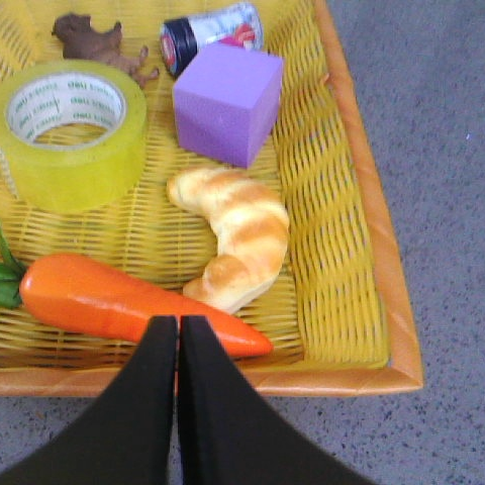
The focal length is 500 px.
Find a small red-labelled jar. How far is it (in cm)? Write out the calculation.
Position in the image: (210, 33)
Opposite edges: (162, 52), (260, 19)
Span in the image = sqrt((260 - 162)^2 + (52 - 19)^2) = 103 px
Physical span: about 8.3 cm
Distance = focal length * physical span / span in the image = 500 * 8.3 / 103 = 40.3 cm
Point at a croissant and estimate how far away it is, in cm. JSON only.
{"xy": [238, 237], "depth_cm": 29.0}
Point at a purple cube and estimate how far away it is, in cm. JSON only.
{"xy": [228, 101], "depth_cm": 32.7}
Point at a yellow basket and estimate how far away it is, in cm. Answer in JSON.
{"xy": [363, 225], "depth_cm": 26.9}
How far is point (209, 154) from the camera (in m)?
0.374
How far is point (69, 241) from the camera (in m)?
0.328
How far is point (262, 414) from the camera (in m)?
0.074
